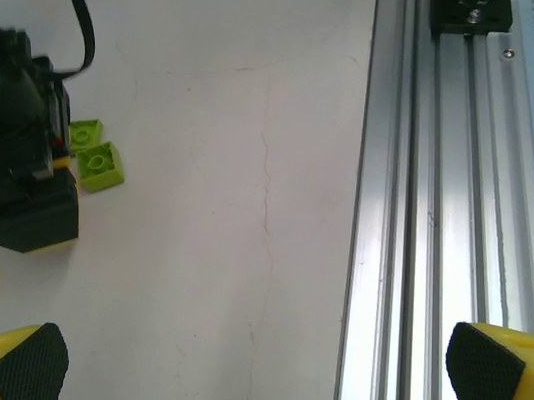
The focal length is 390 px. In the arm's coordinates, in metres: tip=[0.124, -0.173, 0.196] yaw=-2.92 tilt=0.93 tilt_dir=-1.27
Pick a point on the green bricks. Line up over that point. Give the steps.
Green bricks: at (96, 159)
Where the gripper would land: (288, 380)
Offset right in the image ~ -0.153 m
Offset up in the image ~ 0.173 m
Image right, in the arm's axes = (cos(yaw), sin(yaw)) = (cos(-2.92), sin(-2.92)) = (-0.976, -0.220)
Image up, in the arm's axes = (-sin(yaw), cos(yaw)) = (0.220, -0.976)
Move = offset right * image right + offset up * image up = -0.153 * (-0.976, -0.220) + 0.173 * (0.220, -0.976) = (0.187, -0.135) m
New position = tip + move = (0.124, -0.173) + (0.187, -0.135) = (0.311, -0.308) m
Distance to move = sqrt(0.187**2 + (-0.135)**2) = 0.231 m
Lined up before moving (within 0.02 m)? 0.231 >= 0.02, so no
